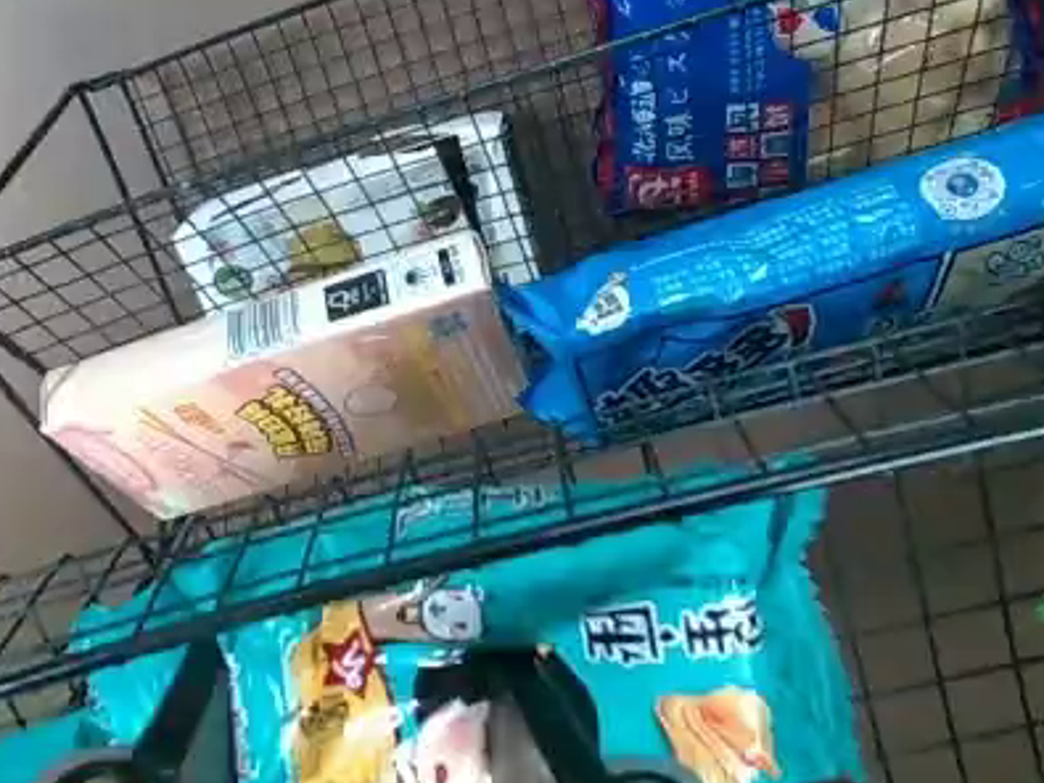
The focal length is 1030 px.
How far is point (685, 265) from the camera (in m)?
0.31
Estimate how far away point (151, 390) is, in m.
0.33
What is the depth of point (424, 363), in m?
0.33
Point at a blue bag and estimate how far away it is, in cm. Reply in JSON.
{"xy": [707, 101], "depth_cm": 42.6}
